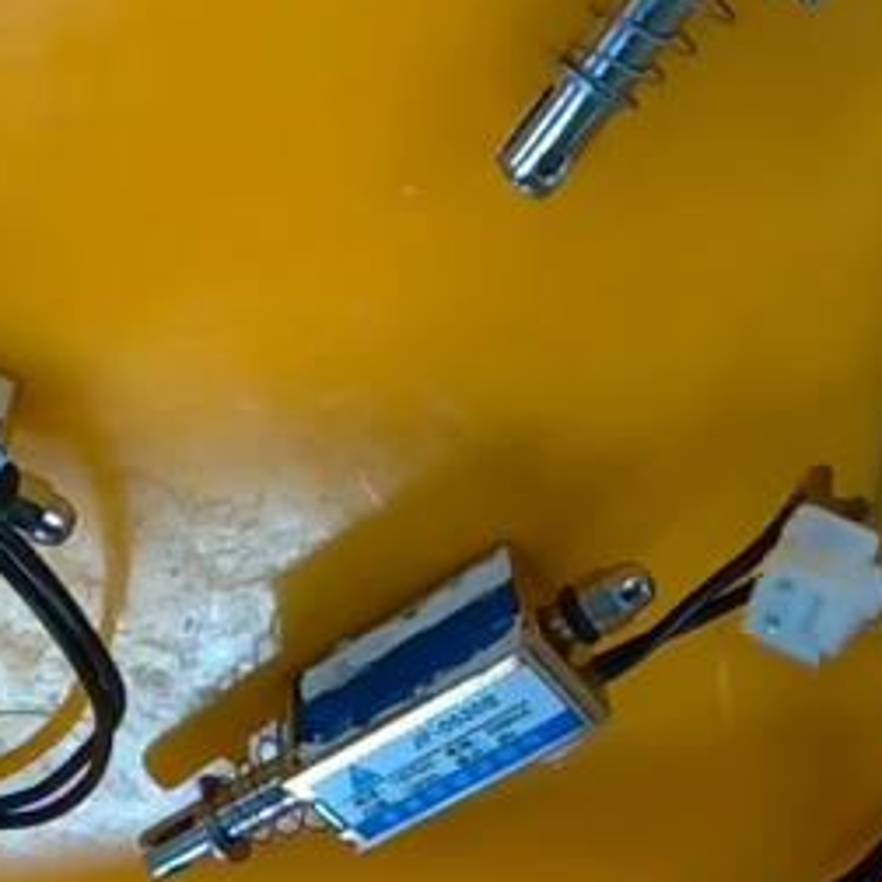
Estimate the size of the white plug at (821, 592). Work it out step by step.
Real size ≈ 1.5 cm
Opposite edges: (789, 656), (857, 521)
Apparent size = √((857 - 789)² + (656 - 521)²) = 151 px
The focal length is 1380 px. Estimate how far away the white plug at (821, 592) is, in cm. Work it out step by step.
Distance = focal length × real size / apparent size = 1380 × 1.5 / 151 = 13.7 cm
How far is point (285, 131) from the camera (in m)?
0.12
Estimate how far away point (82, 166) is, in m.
0.12
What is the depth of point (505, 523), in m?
0.14
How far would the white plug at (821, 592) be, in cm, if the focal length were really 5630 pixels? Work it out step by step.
Distance = focal length × real size / apparent size = 5630 × 1.5 / 151 = 55.9 cm
